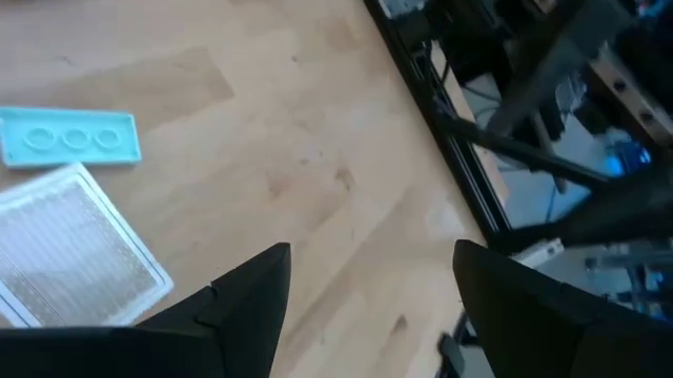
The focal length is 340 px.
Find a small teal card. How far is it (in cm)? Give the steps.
Position in the image: (69, 139)
Edges: (70, 109), (70, 162)
Size in the image = 162 - 109 = 53 px
Real size ≈ 3.1 cm
Depth = focal length * real size / size in the image = 340 * 3.1 / 53 = 19.9 cm
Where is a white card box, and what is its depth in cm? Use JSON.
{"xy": [73, 247], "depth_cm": 18.0}
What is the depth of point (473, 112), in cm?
64.6
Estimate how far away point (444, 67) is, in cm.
53.9
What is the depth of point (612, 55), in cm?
16.8
